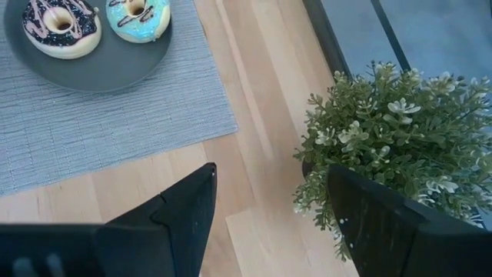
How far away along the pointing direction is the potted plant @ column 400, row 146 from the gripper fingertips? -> 3.4 inches
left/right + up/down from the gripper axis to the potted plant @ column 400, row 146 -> right: 4.4 inches and down: 0.8 inches
